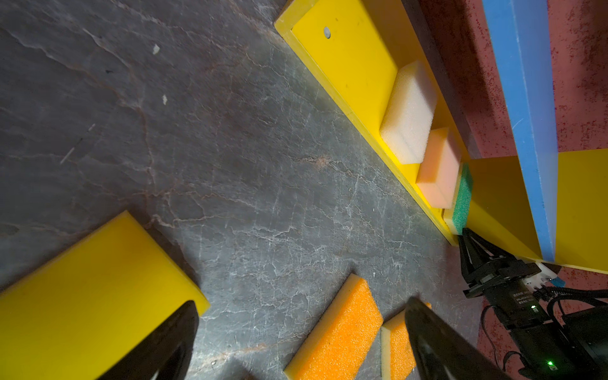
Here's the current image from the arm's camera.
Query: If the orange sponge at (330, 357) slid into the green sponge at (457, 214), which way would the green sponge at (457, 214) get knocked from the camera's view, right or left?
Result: Right
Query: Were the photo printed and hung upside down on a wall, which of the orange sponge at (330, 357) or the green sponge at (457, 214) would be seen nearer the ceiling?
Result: The orange sponge
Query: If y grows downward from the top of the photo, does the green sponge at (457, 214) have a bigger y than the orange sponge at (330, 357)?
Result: No
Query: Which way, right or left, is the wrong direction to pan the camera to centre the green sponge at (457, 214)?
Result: Left
